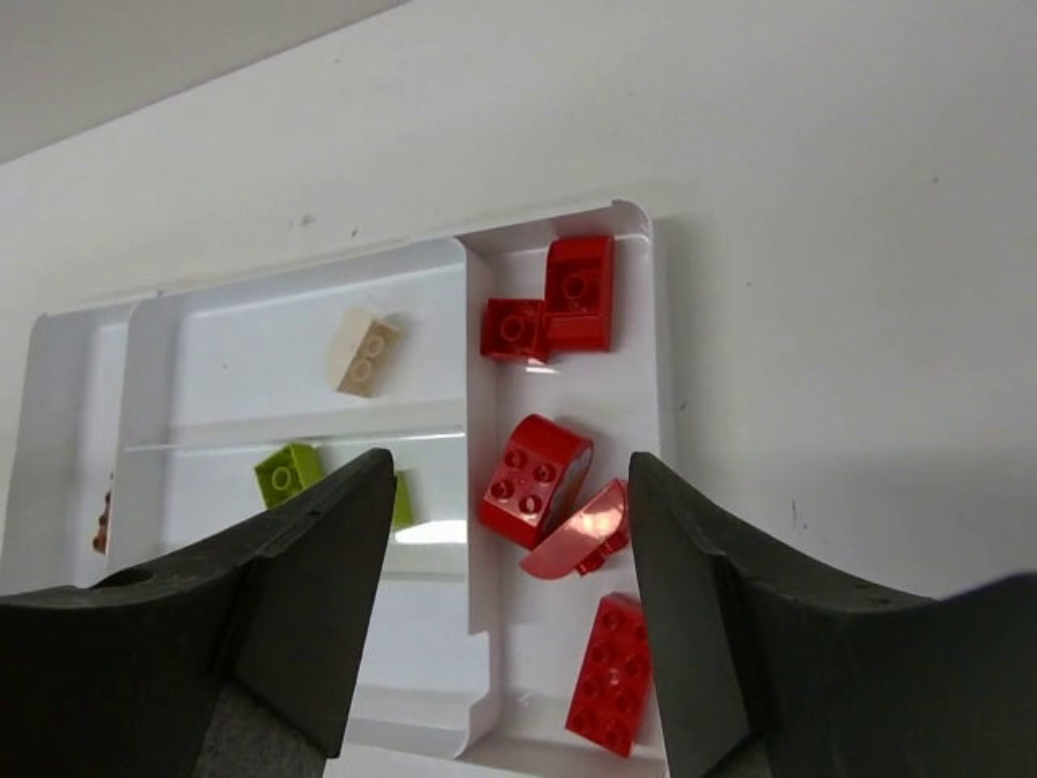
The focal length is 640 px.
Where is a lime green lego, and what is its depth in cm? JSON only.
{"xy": [294, 469], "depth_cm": 37.7}
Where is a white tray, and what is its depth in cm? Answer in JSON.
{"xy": [167, 389], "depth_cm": 45.2}
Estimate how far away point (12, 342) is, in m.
0.543
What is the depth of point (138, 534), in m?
0.422
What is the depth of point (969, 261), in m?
0.280
